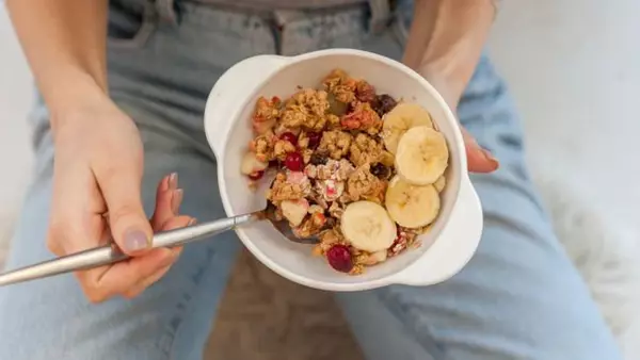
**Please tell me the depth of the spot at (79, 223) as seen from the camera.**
About 72.3 cm

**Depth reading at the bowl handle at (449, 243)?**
About 72.3 cm

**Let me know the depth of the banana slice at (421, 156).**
About 72.0 cm

